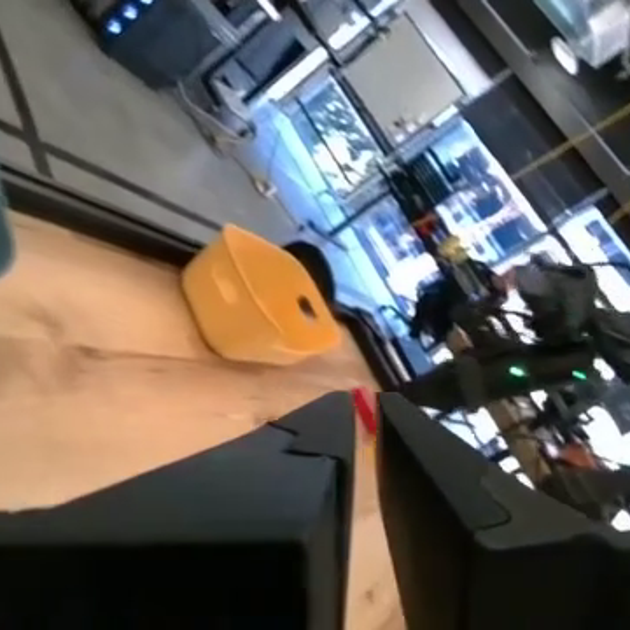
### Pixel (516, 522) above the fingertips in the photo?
no

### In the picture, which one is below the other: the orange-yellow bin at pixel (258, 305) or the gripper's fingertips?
the gripper's fingertips

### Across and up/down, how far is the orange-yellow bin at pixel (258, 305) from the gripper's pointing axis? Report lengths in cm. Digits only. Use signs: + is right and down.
(-5.1, 7.8)

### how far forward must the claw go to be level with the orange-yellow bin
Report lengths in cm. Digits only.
30.5

